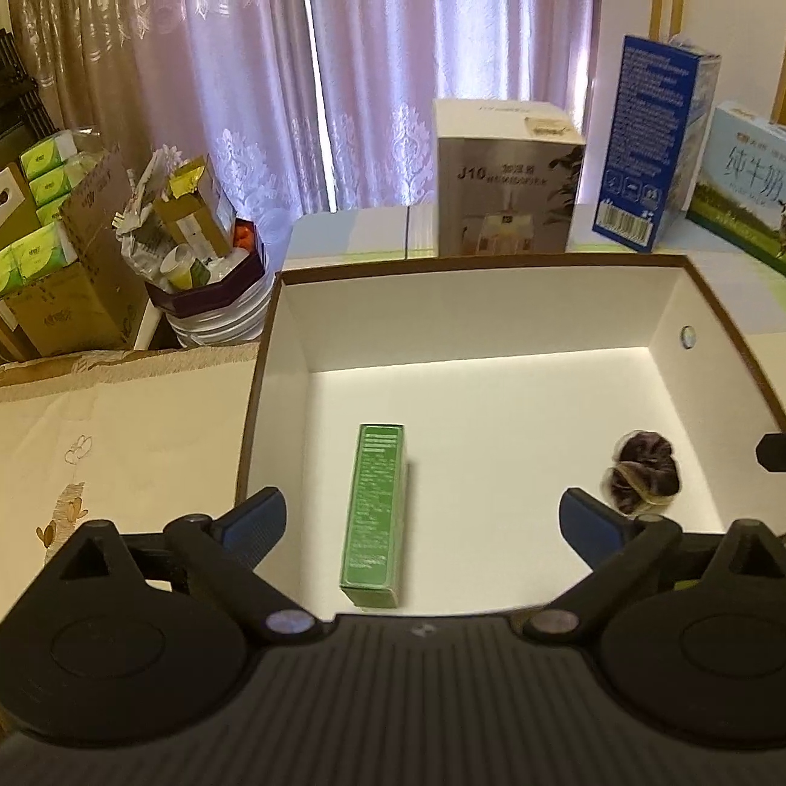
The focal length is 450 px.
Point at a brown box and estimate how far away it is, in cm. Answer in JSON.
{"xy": [198, 214], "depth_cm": 82.0}
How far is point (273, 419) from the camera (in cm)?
28.1
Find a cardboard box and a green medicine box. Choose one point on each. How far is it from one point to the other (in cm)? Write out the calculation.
Cardboard box: at (769, 192), depth ≈ 46.8 cm
Green medicine box: at (376, 506), depth ≈ 27.0 cm
Difference in the image plane ≈ 63.5 cm
Depth difference = 46.8 − 27.0 = 19.8 cm
Straight-line distance = √(difference in the image plane² + depth difference²) = √(63.5² + 19.8²) = 66.5 cm
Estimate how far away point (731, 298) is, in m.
0.486
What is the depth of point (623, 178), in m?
0.487
